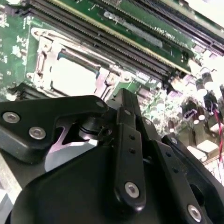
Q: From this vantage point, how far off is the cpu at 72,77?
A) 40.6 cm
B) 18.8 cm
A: B
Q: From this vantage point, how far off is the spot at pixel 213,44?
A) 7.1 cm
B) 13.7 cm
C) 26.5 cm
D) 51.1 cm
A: B
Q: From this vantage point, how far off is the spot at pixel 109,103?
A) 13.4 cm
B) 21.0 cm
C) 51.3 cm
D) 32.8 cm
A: A
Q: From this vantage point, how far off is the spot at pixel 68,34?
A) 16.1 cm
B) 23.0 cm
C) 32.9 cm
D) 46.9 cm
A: A
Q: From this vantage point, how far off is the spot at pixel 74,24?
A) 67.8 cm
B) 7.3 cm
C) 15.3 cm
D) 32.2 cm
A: C
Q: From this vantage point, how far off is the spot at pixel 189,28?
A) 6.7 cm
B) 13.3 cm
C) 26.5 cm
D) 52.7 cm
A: B
